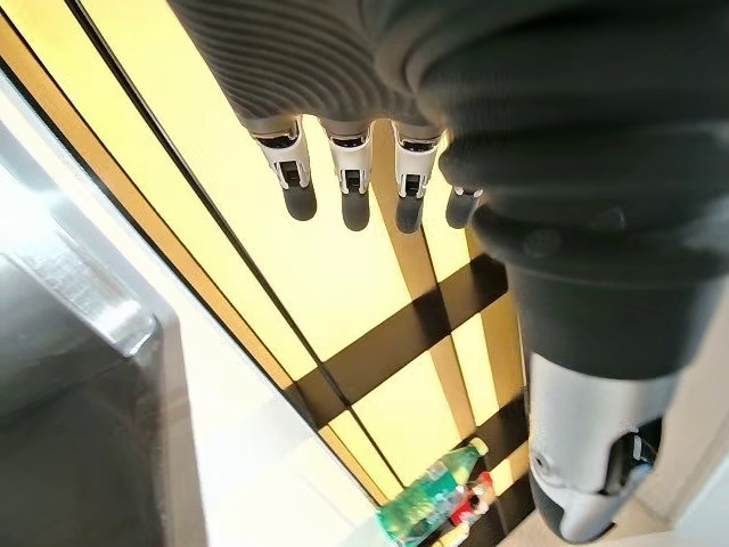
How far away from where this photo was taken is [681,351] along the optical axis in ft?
0.211

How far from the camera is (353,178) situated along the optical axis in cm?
16.8

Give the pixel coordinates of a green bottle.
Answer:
(439, 501)

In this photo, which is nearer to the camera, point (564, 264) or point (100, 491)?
point (564, 264)

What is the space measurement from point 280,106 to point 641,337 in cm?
9.4

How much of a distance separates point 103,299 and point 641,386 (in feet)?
1.073

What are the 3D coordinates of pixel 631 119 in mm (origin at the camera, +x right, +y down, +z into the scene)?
(36, -24, 49)

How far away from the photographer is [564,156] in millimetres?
54

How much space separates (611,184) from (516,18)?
2.7 cm

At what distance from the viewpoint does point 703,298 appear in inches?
2.29

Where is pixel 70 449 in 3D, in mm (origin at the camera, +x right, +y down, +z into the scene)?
(-203, 104, 240)

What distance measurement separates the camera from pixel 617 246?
57 mm

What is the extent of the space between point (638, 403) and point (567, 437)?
0.68 inches

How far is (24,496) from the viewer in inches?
8.70

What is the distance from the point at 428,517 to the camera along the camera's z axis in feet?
2.142

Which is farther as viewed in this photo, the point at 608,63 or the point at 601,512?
the point at 601,512

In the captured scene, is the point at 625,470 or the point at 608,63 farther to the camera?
the point at 625,470

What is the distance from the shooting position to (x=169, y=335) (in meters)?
0.296
